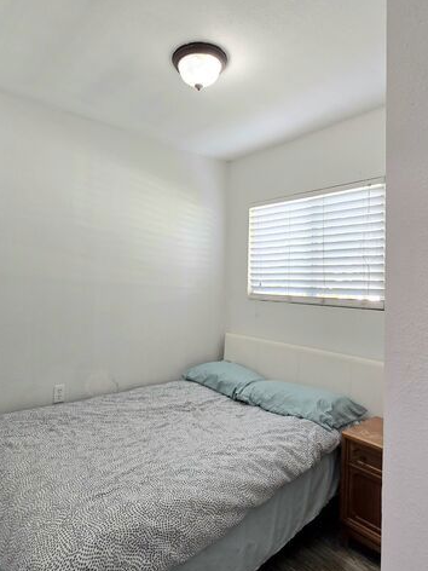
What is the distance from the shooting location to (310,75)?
2.06m

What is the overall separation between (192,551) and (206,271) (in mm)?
2278

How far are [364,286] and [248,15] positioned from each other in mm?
1748

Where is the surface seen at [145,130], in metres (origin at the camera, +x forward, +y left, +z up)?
(2.81, 0.53, 1.21)

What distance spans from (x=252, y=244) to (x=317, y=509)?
2059 mm

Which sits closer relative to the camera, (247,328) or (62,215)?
(62,215)

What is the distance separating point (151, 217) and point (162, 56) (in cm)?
129

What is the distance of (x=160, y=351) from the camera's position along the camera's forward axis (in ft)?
10.0

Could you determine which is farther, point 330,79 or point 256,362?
point 256,362

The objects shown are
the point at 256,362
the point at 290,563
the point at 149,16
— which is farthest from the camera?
the point at 256,362

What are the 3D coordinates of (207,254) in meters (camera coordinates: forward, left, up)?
(3.42, 0.07, 0.29)

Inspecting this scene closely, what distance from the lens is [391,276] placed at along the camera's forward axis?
91 centimetres

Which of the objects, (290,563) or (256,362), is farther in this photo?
(256,362)

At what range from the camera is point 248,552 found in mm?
1705

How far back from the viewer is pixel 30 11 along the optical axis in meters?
1.58

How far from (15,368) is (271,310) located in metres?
1.96

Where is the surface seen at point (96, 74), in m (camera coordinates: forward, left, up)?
(2.07, 0.68, 1.22)

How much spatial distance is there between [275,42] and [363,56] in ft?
1.56

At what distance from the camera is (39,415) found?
221cm

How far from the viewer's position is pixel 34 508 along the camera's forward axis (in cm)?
138

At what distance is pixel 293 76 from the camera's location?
207 cm

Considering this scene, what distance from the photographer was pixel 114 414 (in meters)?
2.33

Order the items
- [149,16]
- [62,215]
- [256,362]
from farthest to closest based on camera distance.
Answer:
[256,362] > [62,215] > [149,16]
